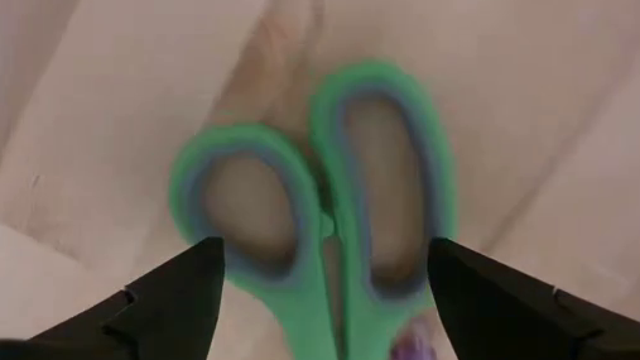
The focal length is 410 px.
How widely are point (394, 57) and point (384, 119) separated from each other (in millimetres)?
17

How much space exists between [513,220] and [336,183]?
5.7 cm

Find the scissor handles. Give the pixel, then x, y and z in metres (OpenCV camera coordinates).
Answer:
(314,211), at (-0.002, 0.009, 0.115)

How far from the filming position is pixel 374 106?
11.2cm

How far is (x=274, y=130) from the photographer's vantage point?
11.3cm

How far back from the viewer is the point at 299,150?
0.11 metres

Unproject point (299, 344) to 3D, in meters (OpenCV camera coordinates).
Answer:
(-0.006, 0.051, 0.127)

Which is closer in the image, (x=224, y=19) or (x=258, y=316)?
(x=224, y=19)

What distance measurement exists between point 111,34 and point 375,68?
70mm

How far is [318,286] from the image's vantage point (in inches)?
4.75

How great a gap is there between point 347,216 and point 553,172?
2.49 inches

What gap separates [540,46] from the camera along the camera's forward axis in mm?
115

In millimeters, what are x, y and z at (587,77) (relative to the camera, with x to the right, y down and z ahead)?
(74, -28, 119)

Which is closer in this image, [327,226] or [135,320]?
[135,320]

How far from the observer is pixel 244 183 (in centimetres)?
11.5

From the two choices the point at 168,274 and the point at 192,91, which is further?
the point at 192,91

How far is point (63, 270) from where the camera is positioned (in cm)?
12.1

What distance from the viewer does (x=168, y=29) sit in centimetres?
10.6
